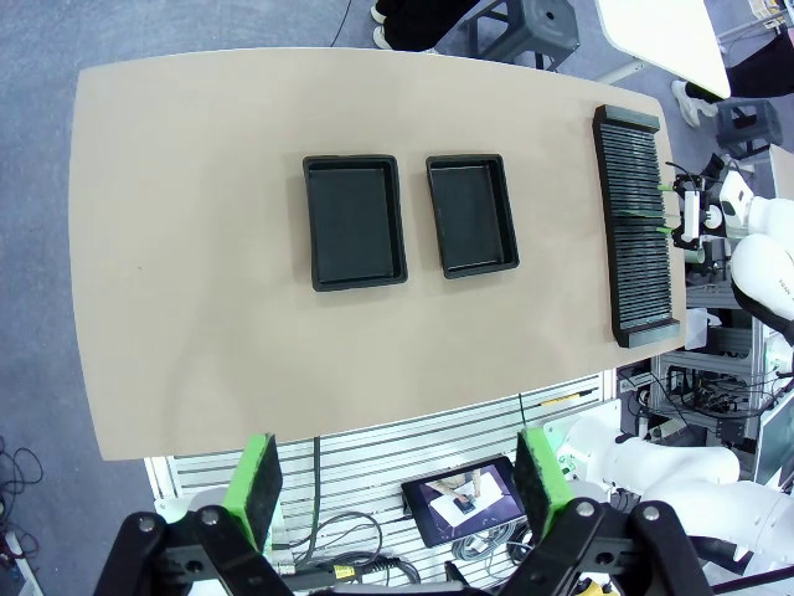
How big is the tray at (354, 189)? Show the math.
Physical size ≈ 19.0 cm
Edges: (350, 157), (360, 287)
Size in the image = sqrt((360 - 350)^2 + (287 - 157)^2) = 130 px
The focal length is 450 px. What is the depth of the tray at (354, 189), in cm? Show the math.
Depth = focal length * physical size / size in the image = 450 * 19.0 / 130 = 65.8 cm
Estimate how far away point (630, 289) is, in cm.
81.3
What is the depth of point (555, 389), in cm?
94.6
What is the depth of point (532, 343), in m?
0.761
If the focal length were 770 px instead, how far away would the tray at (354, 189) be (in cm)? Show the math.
Depth = focal length * physical size / size in the image = 770 * 19.0 / 130 = 112.5 cm
